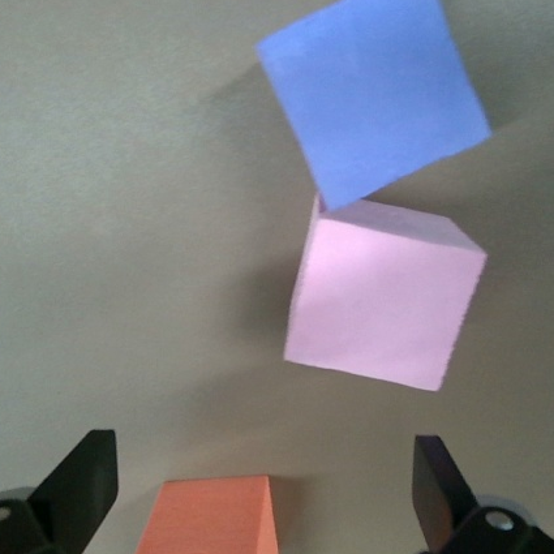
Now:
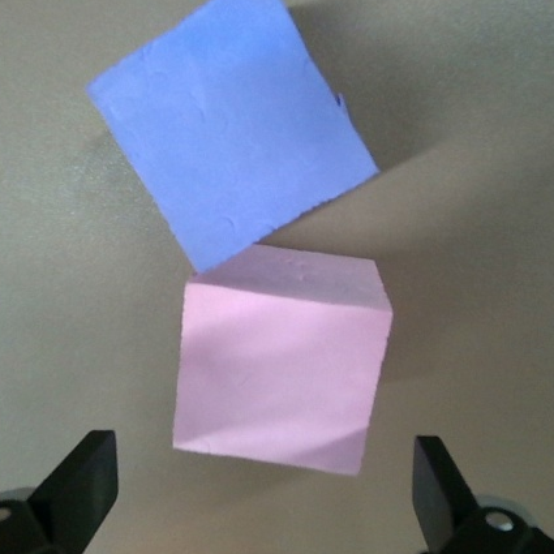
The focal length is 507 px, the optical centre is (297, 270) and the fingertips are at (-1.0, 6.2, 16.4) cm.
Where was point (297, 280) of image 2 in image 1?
[399, 225]
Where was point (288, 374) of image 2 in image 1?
[392, 302]
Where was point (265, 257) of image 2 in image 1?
[363, 206]
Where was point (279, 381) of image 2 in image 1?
[384, 307]
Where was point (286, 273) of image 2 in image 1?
[386, 219]
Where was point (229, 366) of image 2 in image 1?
[344, 292]
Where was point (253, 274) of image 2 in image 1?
[362, 217]
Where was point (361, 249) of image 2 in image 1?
[440, 208]
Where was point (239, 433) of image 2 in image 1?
[342, 350]
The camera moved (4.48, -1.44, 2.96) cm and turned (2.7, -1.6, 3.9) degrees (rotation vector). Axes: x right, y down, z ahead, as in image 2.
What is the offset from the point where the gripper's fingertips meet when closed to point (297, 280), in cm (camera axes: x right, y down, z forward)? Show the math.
Match in image 1: (399, 225)
Lens distortion: small
Corrected for the turn = (399, 225) rotated by (-2.7, 1.6, -3.9) degrees = (411, 241)
Disparity in x = 411 − 297 = 114 px
Pixels from centre = 411 − 297 = 114 px
Depth = (focal length × move right − pixels from centre × move ahead) / disparity = (507 × 4.48 − 114 × 2.96) / 114 = (2271.36 − 337.44) / 114 = 1933.92 / 114 = 17.0 cm
Right of the camera = (x − centre x) × depth / focal length = (297 − 297) × 17.0 / 507 = 0.0 cm
Down from the camera = (y − centre y) × depth / focal length = (280 − 270) × 17.0 / 507 = 0.3 cm
From the fingertips = (right, down, depth) − fingertips = (0.0, 0.3, 17.0) − (-1.0, 6.2, 16.4) = (1.0, -5.9, 0.6) cm
Between the fingers? no
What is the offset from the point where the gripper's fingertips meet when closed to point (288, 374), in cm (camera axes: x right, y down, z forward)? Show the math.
Match in image 1: (392, 302)
Lens distortion: small
Corrected for the turn = (392, 302) rotated by (-2.7, 1.6, -3.9) degrees = (410, 319)
Disparity in x = 410 − 288 = 122 px
Pixels from centre = 410 − 297 = 113 px
Depth = (focal length × move right − pixels from centre × move ahead) / disparity = (507 × 4.48 − 113 × 2.96) / 122 = (2271.36 − 334.48) / 122 = 1936.88 / 122 = 15.9 cm
Right of the camera = (x − centre x) × depth / focal length = (288 − 297) × 15.9 / 507 = -0.3 cm
Down from the camera = (y − centre y) × depth / focal length = (374 − 270) × 15.9 / 507 = 3.3 cm
From the fingertips = (right, down, depth) − fingertips = (-0.3, 3.3, 15.9) − (-1.0, 6.2, 16.4) = (0.7, -2.9, -0.5) cm
Between the fingers? no
